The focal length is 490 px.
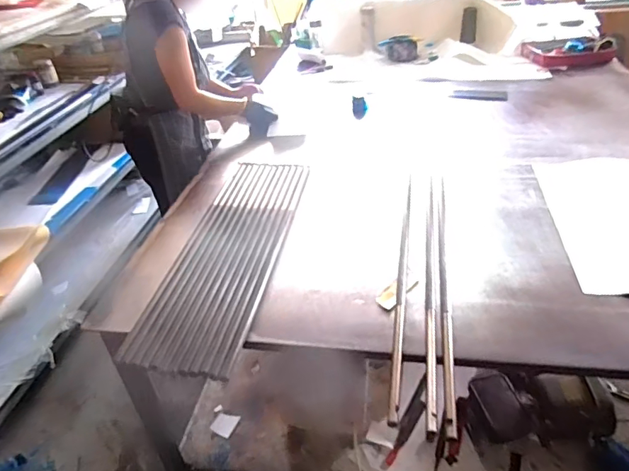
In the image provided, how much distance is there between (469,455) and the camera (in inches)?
53.74

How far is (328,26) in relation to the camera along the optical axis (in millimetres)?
2630

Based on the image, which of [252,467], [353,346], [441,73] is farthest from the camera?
[441,73]

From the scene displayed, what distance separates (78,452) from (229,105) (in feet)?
4.432

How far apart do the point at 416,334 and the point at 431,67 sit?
180.0 centimetres

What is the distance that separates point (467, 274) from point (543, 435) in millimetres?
681

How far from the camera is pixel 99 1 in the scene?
2139 millimetres

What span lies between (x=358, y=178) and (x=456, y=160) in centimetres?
34.1

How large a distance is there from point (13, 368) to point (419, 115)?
6.046ft

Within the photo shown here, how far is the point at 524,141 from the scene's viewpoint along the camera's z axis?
1.640 m

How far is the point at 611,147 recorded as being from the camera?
1510mm

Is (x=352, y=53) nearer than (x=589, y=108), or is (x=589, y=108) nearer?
(x=589, y=108)

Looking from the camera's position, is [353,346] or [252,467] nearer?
[353,346]

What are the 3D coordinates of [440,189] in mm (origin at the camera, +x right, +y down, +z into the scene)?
(348, -126, 1339)

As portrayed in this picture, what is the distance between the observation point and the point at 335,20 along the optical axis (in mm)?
2563

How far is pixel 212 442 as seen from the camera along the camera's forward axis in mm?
1477

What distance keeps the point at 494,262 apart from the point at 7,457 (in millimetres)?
1728

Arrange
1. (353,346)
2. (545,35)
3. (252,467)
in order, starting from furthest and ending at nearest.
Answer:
1. (545,35)
2. (252,467)
3. (353,346)

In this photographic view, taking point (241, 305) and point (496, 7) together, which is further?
point (496, 7)

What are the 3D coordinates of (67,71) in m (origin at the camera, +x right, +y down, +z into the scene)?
(-1.232, -0.822, 2.430)

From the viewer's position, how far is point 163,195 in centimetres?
188.9

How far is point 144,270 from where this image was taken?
115.4cm

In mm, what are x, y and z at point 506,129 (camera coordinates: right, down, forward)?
(675, -376, 1717)
